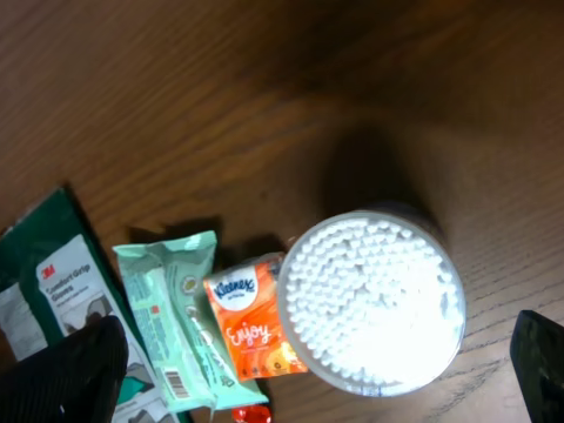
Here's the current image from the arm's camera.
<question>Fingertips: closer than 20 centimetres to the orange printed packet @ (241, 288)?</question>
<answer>yes</answer>
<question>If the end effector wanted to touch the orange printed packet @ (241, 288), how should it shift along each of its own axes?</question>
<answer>4.5 centimetres left / 7.2 centimetres down / 12.4 centimetres forward</answer>
